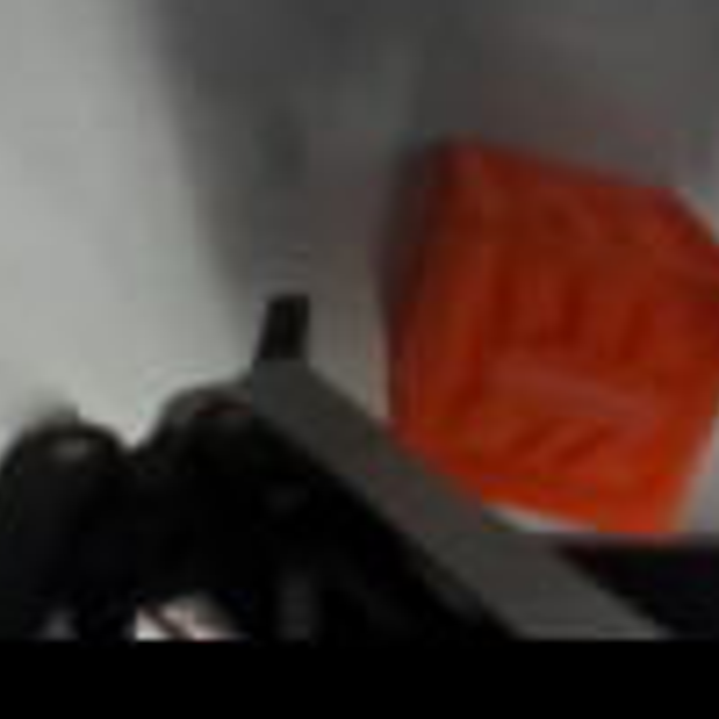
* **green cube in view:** no
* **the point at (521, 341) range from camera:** 151 mm
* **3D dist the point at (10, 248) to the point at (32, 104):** 35 mm
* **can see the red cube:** yes
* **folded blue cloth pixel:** not found
